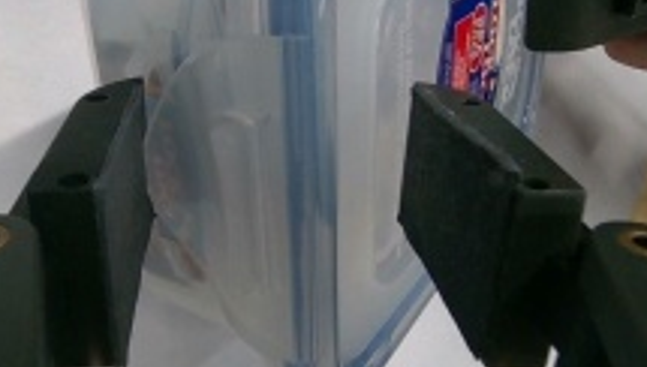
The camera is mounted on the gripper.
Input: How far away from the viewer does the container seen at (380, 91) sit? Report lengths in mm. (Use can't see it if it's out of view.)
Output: Around 117mm
